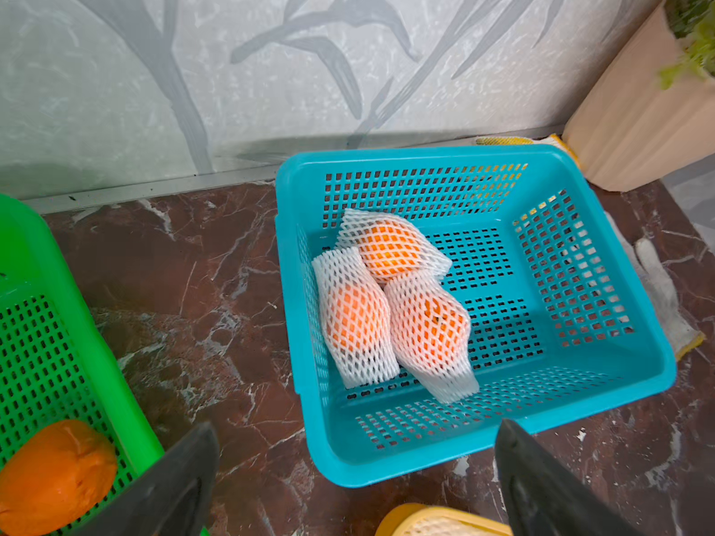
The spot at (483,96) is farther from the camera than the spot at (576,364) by 113 mm.
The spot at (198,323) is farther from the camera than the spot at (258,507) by 45 mm.
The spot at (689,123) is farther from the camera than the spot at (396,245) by 55 mm.
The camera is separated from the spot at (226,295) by 334 mm.
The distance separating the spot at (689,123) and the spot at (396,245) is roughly 400 mm.
